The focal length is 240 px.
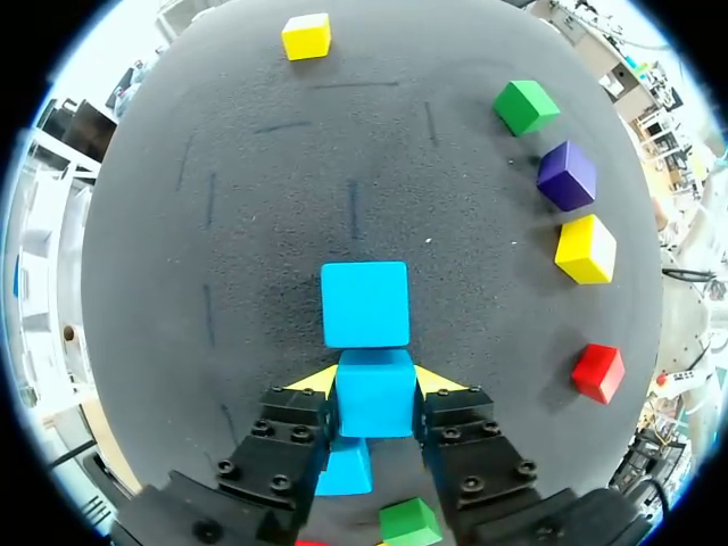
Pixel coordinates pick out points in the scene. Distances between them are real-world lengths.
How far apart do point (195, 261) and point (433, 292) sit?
0.425ft

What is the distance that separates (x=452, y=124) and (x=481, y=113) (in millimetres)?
30

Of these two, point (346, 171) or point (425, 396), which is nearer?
point (425, 396)

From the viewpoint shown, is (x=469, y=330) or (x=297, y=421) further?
(x=469, y=330)

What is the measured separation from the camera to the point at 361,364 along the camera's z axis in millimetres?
88

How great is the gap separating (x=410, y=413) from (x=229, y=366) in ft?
0.309

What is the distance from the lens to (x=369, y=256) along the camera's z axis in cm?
11.1

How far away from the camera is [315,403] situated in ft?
0.237

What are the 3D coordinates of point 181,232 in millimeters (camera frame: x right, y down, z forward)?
(-115, -27, 106)

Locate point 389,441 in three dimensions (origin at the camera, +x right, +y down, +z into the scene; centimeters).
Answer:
(0.8, 8.8, 10.7)

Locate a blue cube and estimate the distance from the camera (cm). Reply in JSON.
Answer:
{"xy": [374, 393], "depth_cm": 8.1}

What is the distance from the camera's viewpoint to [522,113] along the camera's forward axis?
3.97 inches

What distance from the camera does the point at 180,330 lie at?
103 mm

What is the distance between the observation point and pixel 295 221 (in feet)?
0.361

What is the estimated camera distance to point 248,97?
112mm

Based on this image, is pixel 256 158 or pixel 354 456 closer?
pixel 354 456

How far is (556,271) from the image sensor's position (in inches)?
4.60

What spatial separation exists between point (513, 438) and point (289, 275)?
0.168 m
